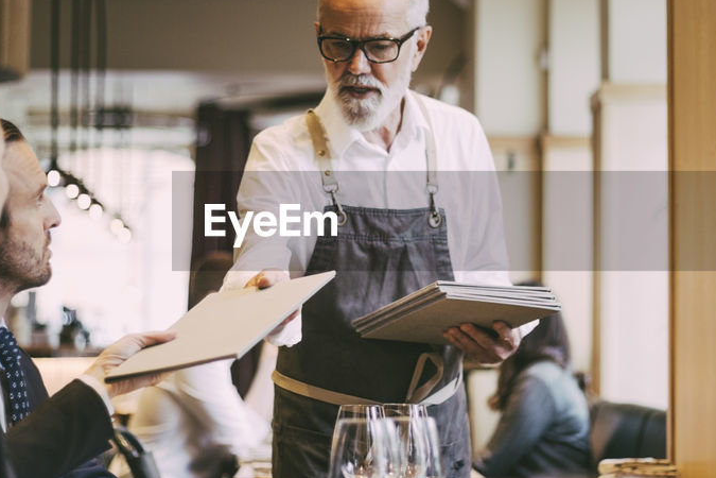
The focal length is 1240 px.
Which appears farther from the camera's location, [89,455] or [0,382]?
[0,382]

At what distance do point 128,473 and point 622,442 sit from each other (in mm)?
2087

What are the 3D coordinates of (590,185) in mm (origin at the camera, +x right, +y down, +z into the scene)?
(1343, -310, 7169)

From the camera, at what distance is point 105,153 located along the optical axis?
54.2 feet

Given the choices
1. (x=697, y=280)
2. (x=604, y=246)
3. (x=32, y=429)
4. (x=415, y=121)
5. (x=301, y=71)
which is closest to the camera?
(x=32, y=429)

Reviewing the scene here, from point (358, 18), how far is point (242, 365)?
9604 millimetres

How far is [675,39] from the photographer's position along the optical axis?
12.3 feet

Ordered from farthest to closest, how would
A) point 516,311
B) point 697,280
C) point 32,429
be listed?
point 697,280, point 516,311, point 32,429

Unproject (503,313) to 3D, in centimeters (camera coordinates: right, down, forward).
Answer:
(26, 14, 226)

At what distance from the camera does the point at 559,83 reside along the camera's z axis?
739 centimetres

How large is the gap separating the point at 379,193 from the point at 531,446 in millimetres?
2446

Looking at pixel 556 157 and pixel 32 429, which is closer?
pixel 32 429

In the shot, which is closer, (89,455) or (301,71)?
(89,455)

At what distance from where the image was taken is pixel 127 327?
605 inches

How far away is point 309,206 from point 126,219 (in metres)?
13.8

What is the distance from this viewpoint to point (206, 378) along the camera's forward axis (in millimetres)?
4461

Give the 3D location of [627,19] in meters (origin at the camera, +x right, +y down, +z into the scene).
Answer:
(1.30, -1.05, 5.96)

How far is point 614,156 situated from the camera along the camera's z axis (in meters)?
5.95

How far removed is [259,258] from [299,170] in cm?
23

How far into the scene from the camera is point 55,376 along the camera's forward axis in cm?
362

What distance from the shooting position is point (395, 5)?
252cm

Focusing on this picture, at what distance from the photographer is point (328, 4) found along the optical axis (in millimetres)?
2547

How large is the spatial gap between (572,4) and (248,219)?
525 centimetres
